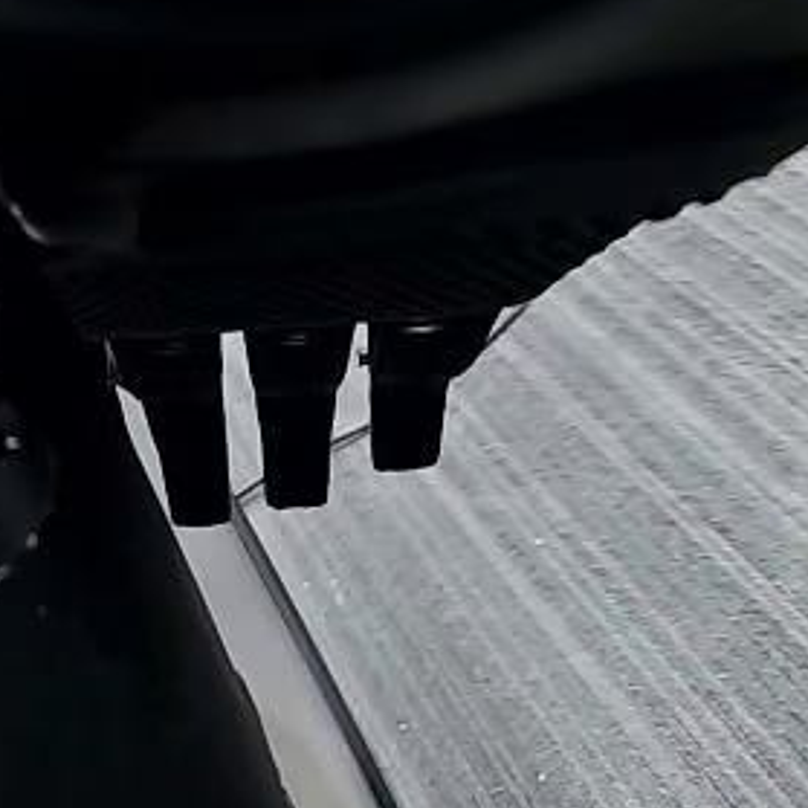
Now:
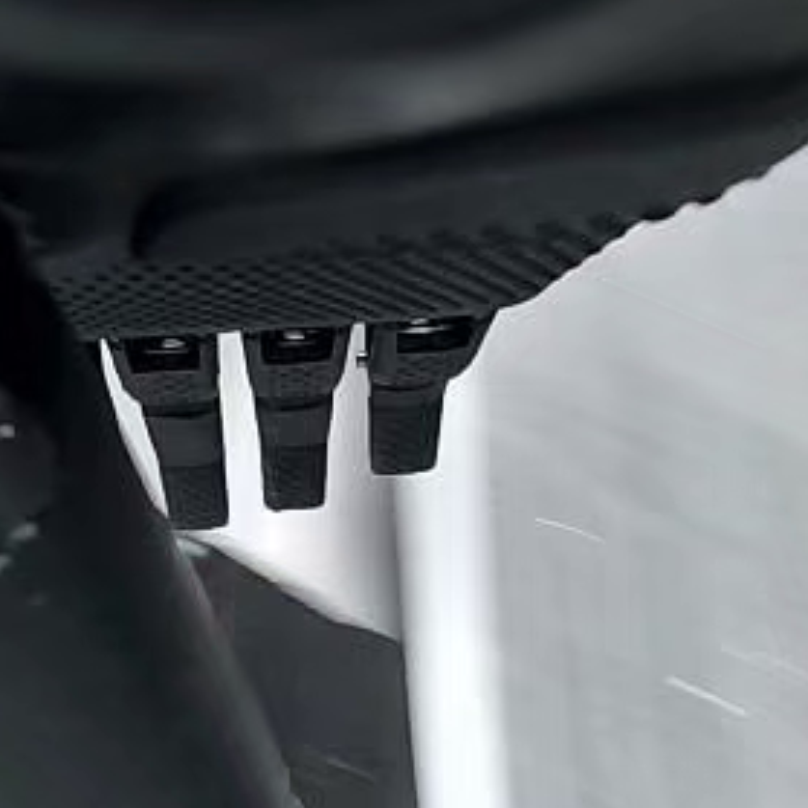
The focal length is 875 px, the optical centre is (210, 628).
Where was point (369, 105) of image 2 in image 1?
on the gripper
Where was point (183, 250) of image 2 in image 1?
on the gripper
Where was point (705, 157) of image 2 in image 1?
on the gripper
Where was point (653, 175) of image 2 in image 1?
on the gripper
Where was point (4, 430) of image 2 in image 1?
on the gripper
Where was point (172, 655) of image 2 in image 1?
on the gripper
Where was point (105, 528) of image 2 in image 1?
on the gripper
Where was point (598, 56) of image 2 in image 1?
on the gripper
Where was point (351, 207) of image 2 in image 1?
on the gripper
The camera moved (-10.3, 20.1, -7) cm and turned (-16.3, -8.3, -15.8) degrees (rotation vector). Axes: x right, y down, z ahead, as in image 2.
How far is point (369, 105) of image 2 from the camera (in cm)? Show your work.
Match in image 1: it moves with the camera, so can't triangulate
Estimated depth ~ 5.0 cm
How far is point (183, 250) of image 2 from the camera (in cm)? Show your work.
Match in image 1: it moves with the camera, so can't triangulate
Estimated depth ~ 6.6 cm
